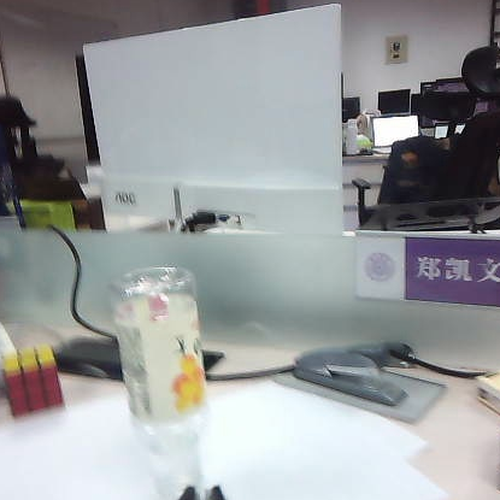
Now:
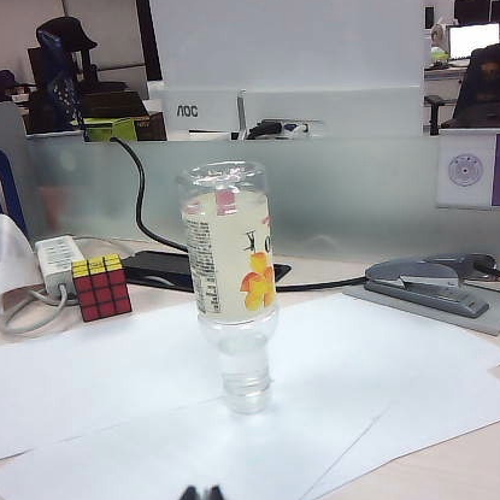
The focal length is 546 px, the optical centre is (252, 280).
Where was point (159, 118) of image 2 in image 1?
[98, 203]
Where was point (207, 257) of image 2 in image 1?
[139, 360]
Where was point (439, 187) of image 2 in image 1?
[357, 281]
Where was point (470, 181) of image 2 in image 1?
[384, 276]
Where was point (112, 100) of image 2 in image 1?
[51, 183]
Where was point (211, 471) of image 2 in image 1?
out of view
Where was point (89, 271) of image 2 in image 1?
[20, 364]
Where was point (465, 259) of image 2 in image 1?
[383, 348]
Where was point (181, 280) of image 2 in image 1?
[114, 368]
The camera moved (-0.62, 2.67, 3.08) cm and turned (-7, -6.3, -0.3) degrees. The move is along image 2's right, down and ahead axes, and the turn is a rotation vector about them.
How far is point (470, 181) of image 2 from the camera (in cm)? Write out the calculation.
Match in image 1: (384, 276)
Lens distortion: small
With the camera's turn undone = (384, 276) rotated by (7, 6.3, 0.3) degrees = (451, 208)
Shift in y = 208 - 181 = 27 px
Pixels from centre = 208 - 280 = -72 px
Depth = (focal length * move down - pixels from centre * move ahead) / shift = (546 * 2.67 - (-72) * 3.08) / 27 = (1457.82 - (-221.76)) / 27 = 1679.58 / 27 = 62.2 cm
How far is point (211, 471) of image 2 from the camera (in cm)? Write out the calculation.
Match in image 1: out of view, so can't triangulate
Depth: about 39.7 cm
